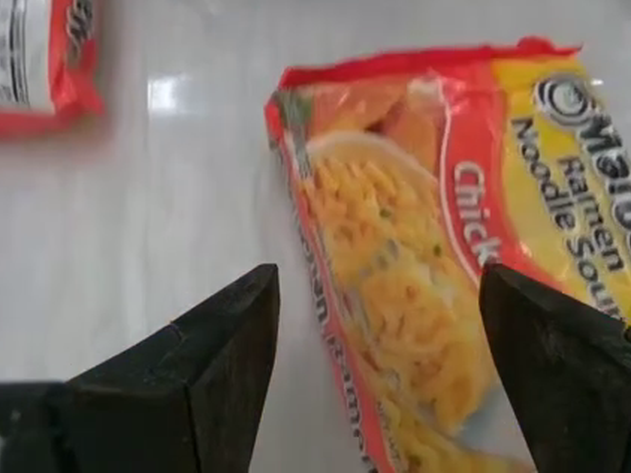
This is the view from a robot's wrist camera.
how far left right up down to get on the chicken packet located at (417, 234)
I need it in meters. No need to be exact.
0.01 meters to the right, 0.00 meters up

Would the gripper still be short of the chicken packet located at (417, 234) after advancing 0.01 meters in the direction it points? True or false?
true

